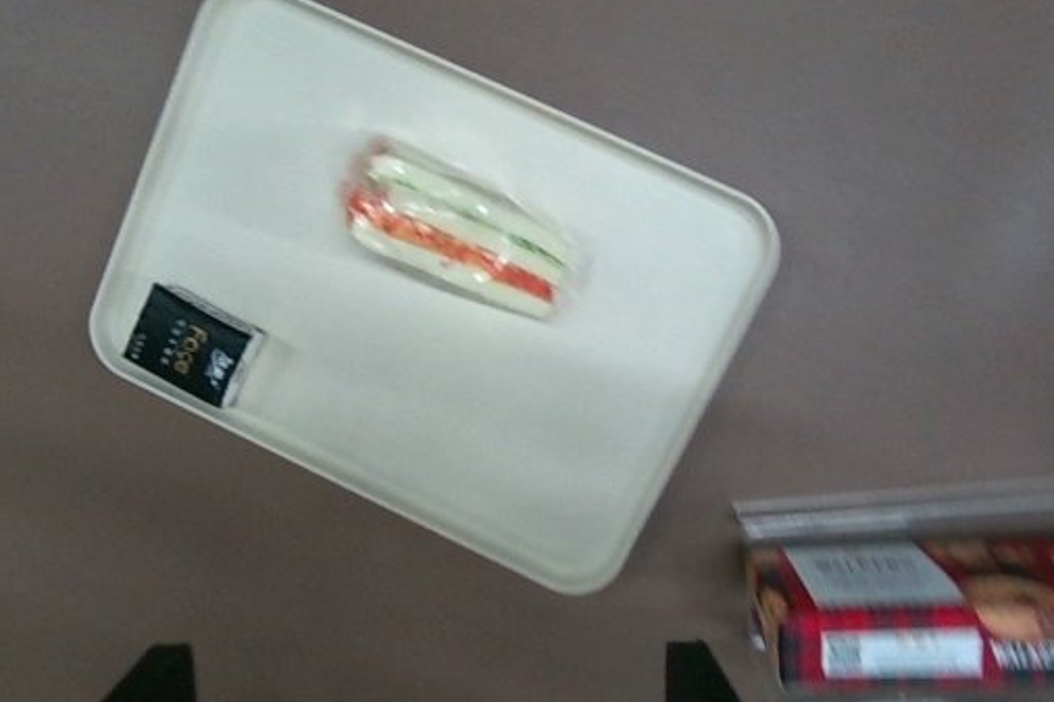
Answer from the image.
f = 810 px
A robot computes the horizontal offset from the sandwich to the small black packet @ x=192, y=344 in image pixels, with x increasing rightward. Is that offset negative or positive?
Negative.
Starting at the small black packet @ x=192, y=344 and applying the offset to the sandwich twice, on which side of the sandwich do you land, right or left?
Right.
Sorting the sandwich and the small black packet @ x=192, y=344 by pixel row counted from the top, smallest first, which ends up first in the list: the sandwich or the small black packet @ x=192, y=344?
The sandwich.
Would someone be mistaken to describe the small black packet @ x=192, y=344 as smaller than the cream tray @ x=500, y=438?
No.
